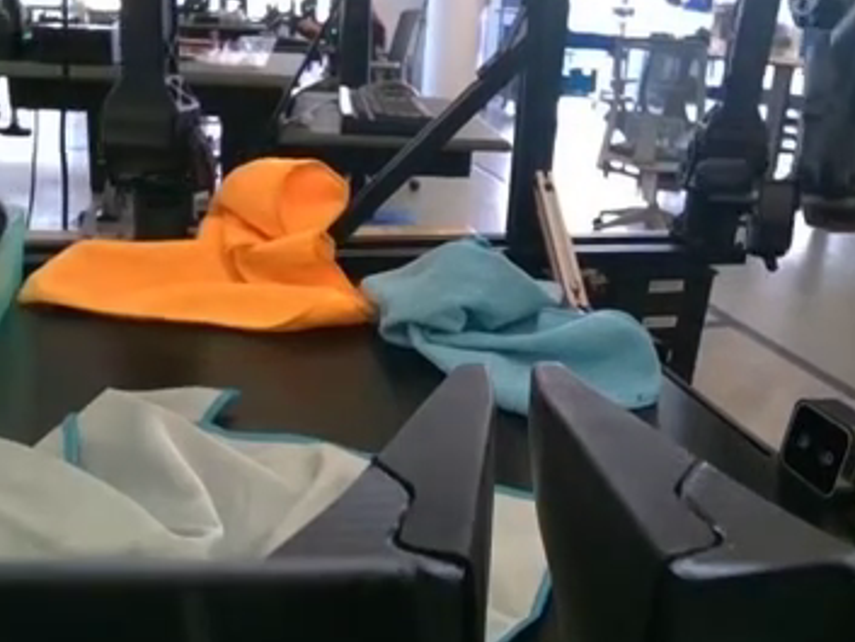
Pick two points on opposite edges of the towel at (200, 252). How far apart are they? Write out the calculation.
Actual size ≈ 23.7 cm
Edges: (39, 269), (331, 239)
Size in the image = √((331 − 39)² + (269 − 239)²) = 294 px
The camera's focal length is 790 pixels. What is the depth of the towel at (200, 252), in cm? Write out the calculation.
Depth = focal length × actual size / size in the image = 790 × 23.7 / 294 = 63.7 cm
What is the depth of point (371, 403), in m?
0.511
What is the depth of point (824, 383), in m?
2.803
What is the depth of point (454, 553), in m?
0.059
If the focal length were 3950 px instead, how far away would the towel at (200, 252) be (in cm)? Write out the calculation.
Depth = focal length × actual size / size in the image = 3950 × 23.7 / 294 = 318.4 cm
